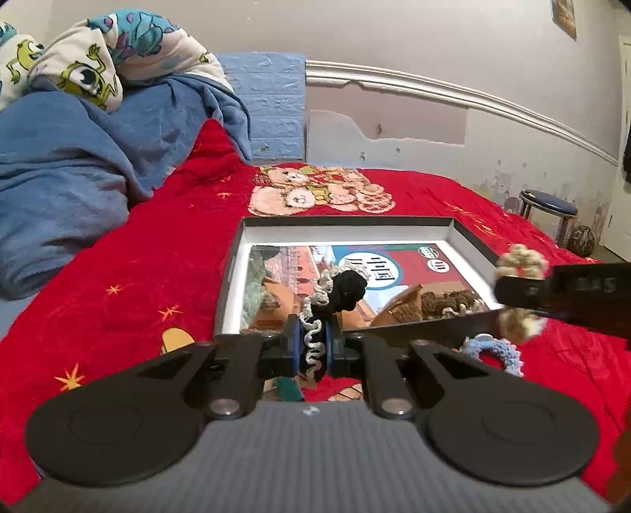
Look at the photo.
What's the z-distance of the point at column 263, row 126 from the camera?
Approx. 970 millimetres

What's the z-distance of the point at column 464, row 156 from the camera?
Approx. 1160 millimetres

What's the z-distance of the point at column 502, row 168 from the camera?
Approx. 1223 millimetres

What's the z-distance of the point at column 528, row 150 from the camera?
Approx. 1201 millimetres

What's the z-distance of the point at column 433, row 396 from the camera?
Approx. 67 millimetres

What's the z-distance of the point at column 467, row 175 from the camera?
Approx. 1203 millimetres

